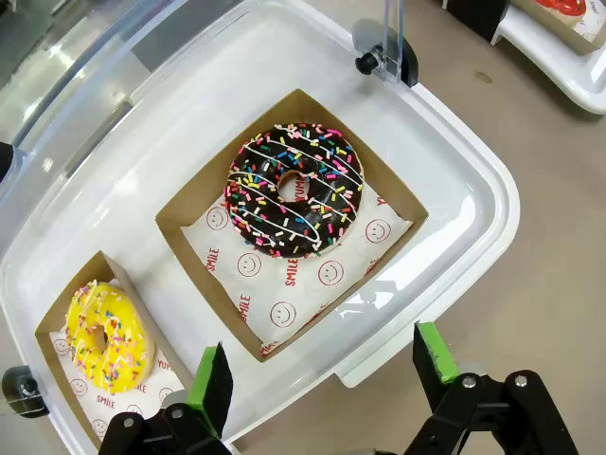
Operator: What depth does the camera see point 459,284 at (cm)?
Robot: It's 20.2 centimeters away.
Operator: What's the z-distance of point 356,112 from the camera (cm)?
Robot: Around 25.3 centimeters.
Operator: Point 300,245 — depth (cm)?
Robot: Somewhere near 21.0 centimeters.
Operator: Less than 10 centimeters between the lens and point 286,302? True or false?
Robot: false
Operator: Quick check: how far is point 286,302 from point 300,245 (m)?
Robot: I get 0.053 meters.
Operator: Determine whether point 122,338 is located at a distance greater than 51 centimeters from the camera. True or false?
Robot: false
